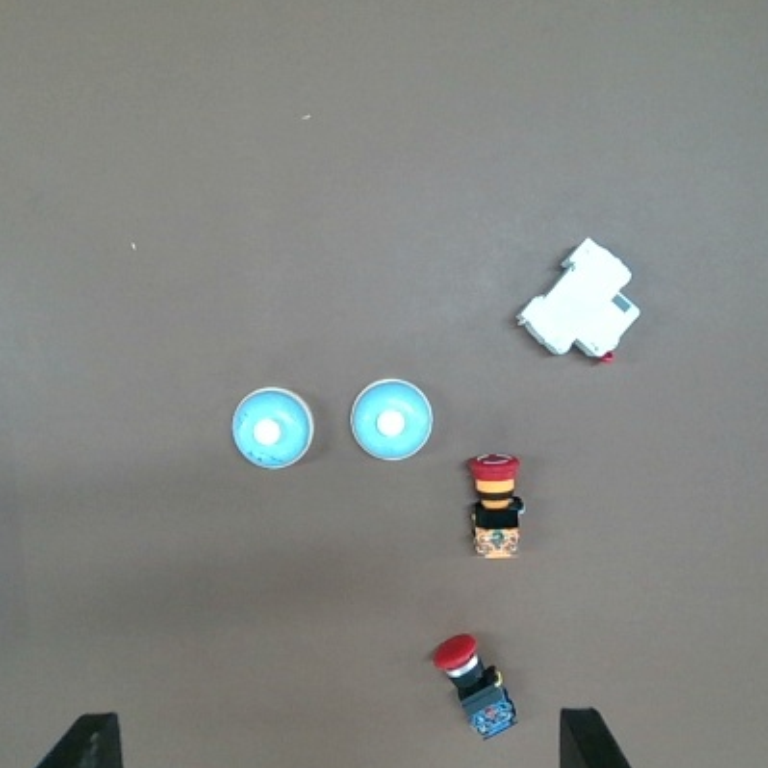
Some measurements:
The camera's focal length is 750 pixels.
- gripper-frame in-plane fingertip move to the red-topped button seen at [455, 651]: right by 67 mm, down by 147 mm
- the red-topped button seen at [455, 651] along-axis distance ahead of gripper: 415 mm
